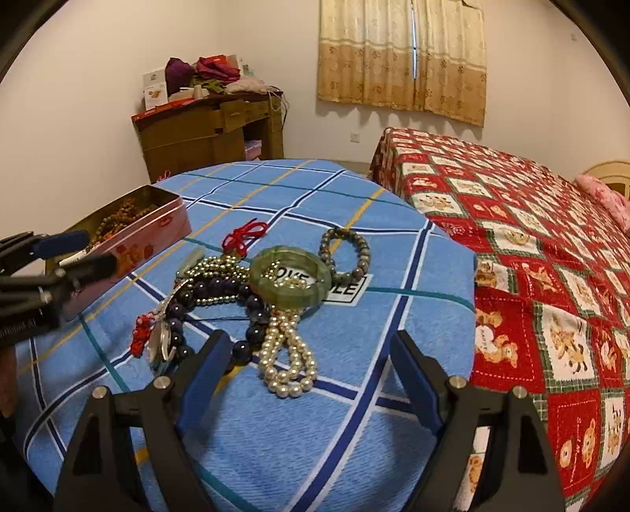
I want the depth gap: how far behind point column 147, row 112 is point column 139, row 147? Tell me briefly. Answer: Roughly 16.8 centimeters farther from the camera.
Which of these is closer to the viewer: point column 455, row 156 or point column 296, row 256? Tell me briefly. Answer: Point column 296, row 256 sits closer.
Let me know the depth of point column 275, row 469. Tell me briefly. Answer: Looks like 8.1 centimeters.
